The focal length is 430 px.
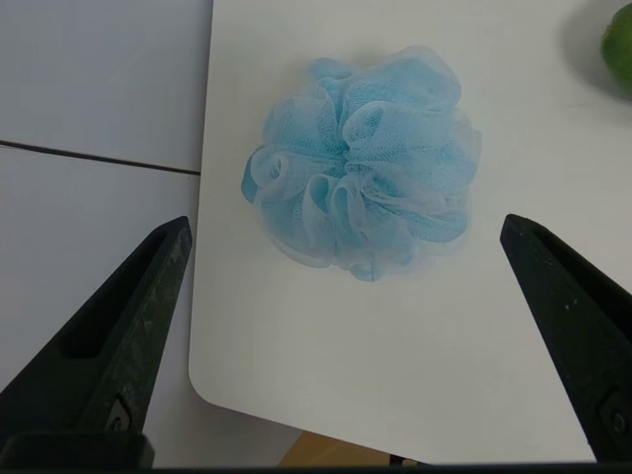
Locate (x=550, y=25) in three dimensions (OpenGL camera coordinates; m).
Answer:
(0.152, 0.137, -0.275)

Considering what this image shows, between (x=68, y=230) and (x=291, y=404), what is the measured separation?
21.5 centimetres

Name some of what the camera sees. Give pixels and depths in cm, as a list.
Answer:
- blue bath pouf (361, 165): 21.4 cm

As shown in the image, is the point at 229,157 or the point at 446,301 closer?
the point at 446,301

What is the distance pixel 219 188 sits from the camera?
36.4 centimetres

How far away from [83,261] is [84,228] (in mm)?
21

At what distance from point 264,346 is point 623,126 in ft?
0.980

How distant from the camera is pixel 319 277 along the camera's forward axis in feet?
1.102

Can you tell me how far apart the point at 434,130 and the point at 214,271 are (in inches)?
9.07

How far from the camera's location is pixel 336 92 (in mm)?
227

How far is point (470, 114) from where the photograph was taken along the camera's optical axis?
0.293 metres

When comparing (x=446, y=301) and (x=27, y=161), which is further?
(x=446, y=301)

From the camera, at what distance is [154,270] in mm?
97

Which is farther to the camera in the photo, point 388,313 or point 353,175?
point 388,313

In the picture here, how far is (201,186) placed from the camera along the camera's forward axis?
0.372m

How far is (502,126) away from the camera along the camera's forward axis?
0.287 m

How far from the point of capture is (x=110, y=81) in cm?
27.3

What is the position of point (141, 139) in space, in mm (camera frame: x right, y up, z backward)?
(-126, 70, -305)
